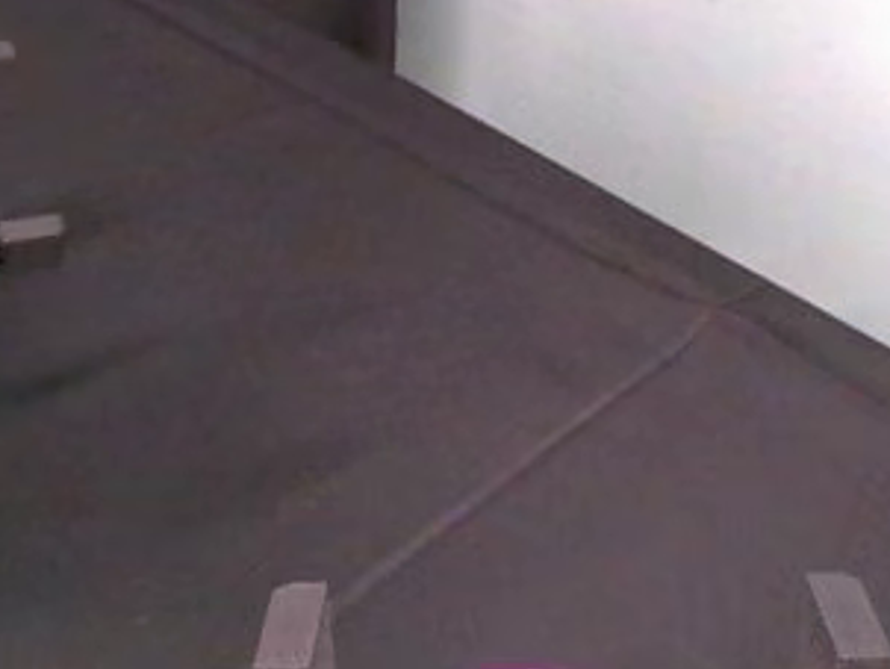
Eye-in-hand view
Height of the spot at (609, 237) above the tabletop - 0.000 m.
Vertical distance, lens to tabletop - 0.319 m.
